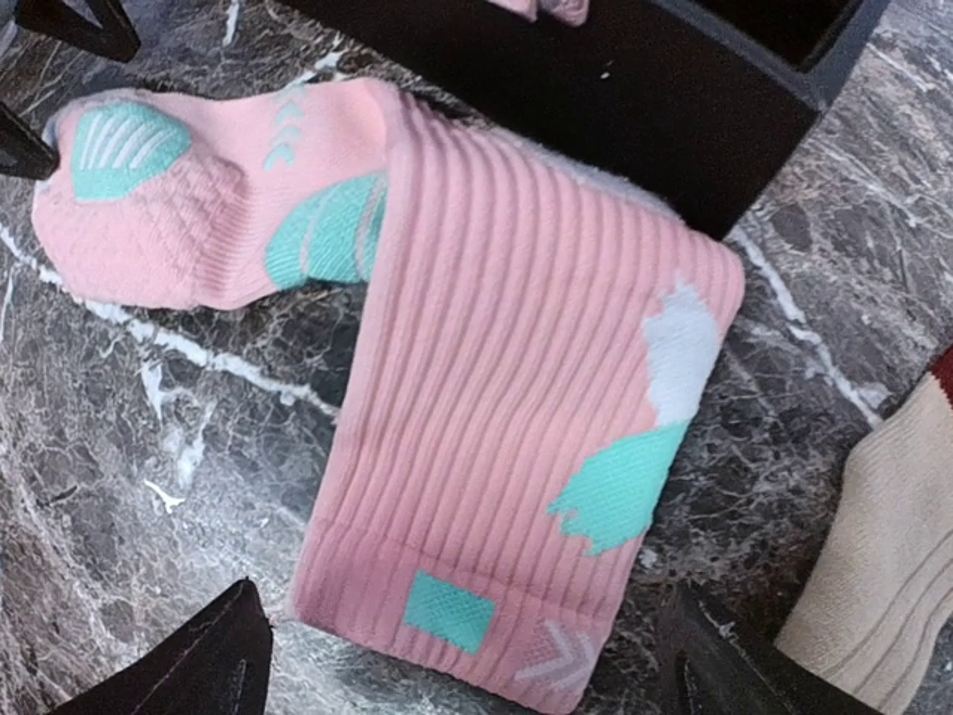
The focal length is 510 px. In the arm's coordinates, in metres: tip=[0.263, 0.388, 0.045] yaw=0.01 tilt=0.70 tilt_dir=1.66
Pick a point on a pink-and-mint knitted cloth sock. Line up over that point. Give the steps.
Pink-and-mint knitted cloth sock: pixel (547, 313)
Where the gripper would land: (469, 600)
Error right in the picture ~ 0.019 m
Error up in the picture ~ 0.062 m
Picture right, in the arm's axes = (cos(yaw), sin(yaw)) = (cos(0.01), sin(0.01)) = (1.000, 0.010)
Picture up, in the arm's axes = (-sin(yaw), cos(yaw)) = (-0.010, 1.000)
Move = error right * picture right + error up * picture up = 0.019 * (1.000, 0.010) + 0.062 * (-0.010, 1.000) = (0.018, 0.062) m
New position = tip + move = (0.263, 0.388) + (0.018, 0.062) = (0.281, 0.450) m
Length of the move = sqrt(0.018**2 + 0.062**2) = 0.065 m
Lined up before the move (within 0.02 m)? 0.065 >= 0.02, so no
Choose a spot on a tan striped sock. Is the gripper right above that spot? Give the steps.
Tan striped sock: pixel (871, 611)
Where the gripper would land: (469, 600)
Error right in the picture ~ 0.108 m
Error up in the picture ~ -0.016 m
Picture right, in the arm's axes = (cos(yaw), sin(yaw)) = (cos(0.01), sin(0.01)) = (1.000, 0.010)
Picture up, in the arm's axes = (-sin(yaw), cos(yaw)) = (-0.010, 1.000)
Move = error right * picture right + error up * picture up = 0.108 * (1.000, 0.010) + (-0.016) * (-0.010, 1.000) = (0.108, -0.015) m
New position = tip + move = (0.263, 0.388) + (0.108, -0.015) = (0.371, 0.373) m
Length of the move = sqrt(0.108**2 + (-0.015)**2) = 0.109 m
Lined up (within 0.02 m)? 0.109 >= 0.02, so no
